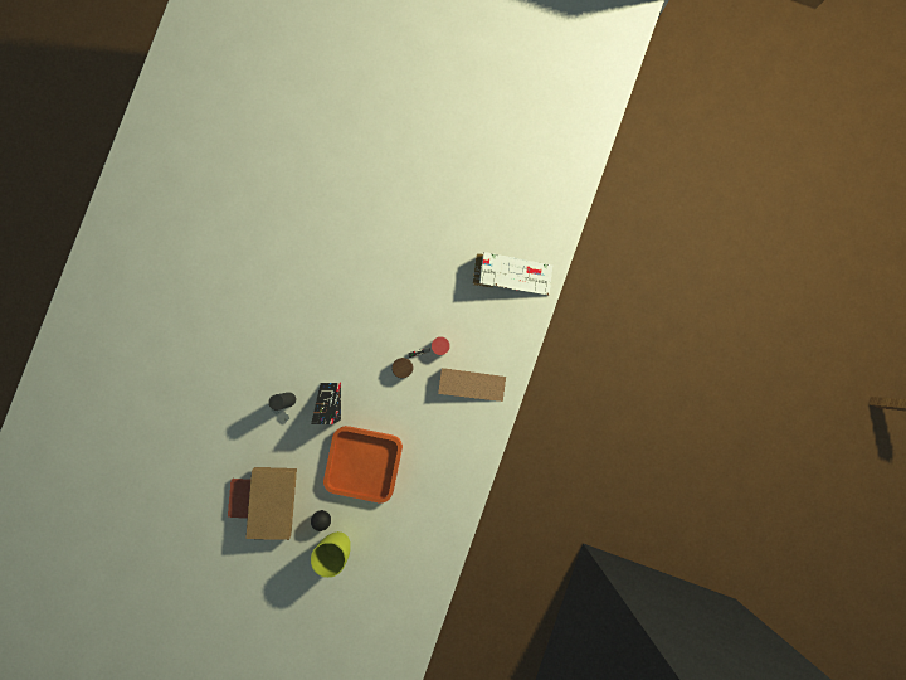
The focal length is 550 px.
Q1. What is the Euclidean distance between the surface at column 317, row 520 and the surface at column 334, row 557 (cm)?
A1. 9.2 cm.

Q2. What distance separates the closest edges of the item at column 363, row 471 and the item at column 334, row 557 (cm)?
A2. 7.3 cm.

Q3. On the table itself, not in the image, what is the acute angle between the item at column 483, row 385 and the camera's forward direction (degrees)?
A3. 81 degrees.

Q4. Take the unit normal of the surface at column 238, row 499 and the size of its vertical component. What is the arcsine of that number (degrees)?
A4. 90 degrees.

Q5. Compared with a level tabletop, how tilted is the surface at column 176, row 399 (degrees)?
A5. 0 degrees.

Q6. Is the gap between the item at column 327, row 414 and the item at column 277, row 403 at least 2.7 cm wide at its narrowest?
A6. Yep.

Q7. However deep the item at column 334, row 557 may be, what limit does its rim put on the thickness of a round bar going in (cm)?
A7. 6.1 cm.

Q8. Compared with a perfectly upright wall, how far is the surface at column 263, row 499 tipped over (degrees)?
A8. 81 degrees.

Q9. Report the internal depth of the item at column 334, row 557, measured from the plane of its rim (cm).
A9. 8.2 cm.

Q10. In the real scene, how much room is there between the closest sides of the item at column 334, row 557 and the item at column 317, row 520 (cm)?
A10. 1.1 cm.

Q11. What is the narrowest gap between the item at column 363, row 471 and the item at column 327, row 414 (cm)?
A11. 1.3 cm.

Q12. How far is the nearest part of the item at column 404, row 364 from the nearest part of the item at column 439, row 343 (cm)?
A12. 5.0 cm.

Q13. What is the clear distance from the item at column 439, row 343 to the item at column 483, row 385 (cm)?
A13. 2.6 cm.

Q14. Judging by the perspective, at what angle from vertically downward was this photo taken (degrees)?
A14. 2 degrees.

